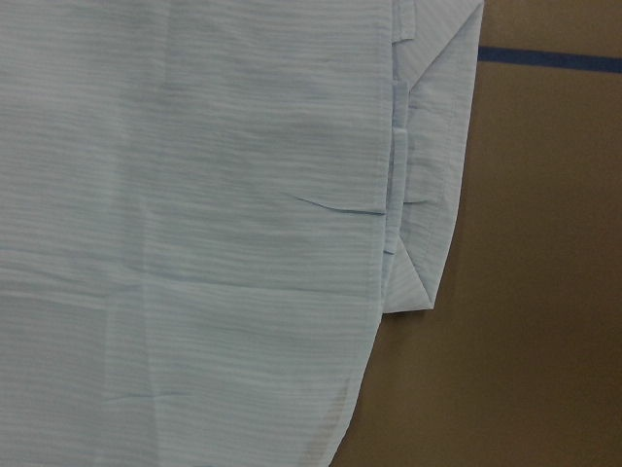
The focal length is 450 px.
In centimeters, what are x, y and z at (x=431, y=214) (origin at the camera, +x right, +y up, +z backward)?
(7.8, 1.1, -29.2)

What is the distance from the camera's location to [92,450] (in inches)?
11.52

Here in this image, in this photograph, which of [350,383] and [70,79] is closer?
[350,383]

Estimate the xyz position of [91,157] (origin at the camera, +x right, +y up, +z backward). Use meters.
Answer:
(-0.150, 0.051, -0.307)

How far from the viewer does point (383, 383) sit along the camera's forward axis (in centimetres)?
28.9

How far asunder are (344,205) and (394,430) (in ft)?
0.483

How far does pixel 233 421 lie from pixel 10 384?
0.503ft

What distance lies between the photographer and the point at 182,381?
293 mm

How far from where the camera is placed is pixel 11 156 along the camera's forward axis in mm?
310

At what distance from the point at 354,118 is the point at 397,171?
4.5cm

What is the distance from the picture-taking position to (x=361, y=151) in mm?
294

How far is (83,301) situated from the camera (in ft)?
0.984

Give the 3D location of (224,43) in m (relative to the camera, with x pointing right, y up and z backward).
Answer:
(-0.059, 0.127, -0.302)

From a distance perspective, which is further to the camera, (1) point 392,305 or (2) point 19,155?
(2) point 19,155

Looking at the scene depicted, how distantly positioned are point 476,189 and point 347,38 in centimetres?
13.0

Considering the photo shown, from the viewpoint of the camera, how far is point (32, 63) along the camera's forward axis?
1.025ft

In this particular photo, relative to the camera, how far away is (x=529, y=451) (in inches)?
11.07

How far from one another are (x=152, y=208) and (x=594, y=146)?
11.47 inches

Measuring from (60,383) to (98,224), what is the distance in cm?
10.9

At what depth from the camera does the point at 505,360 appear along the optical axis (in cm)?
28.5
